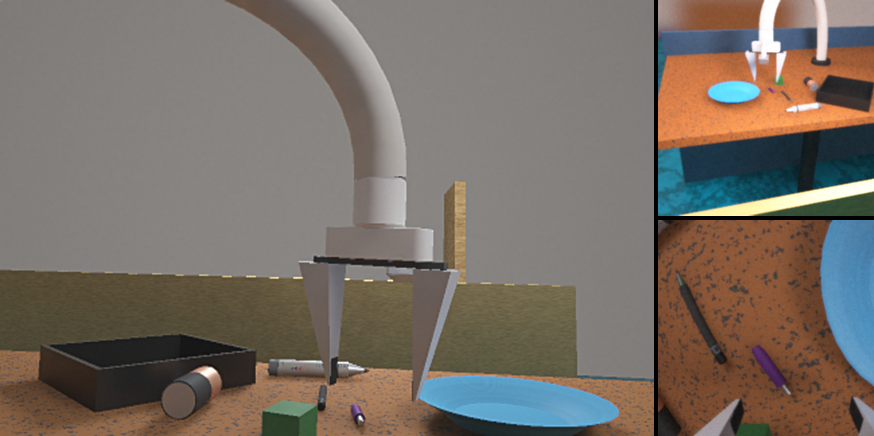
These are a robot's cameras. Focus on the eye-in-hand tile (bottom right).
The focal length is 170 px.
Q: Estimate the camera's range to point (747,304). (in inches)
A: 4.9 in, roughly.
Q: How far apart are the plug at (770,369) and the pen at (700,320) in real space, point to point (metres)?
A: Roughly 0.066 m in a straight line.
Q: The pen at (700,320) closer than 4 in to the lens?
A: nope
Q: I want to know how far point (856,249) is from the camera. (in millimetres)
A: 91 mm from the camera.
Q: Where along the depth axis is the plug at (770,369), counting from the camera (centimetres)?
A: Around 12.0 cm.
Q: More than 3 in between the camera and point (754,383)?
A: yep
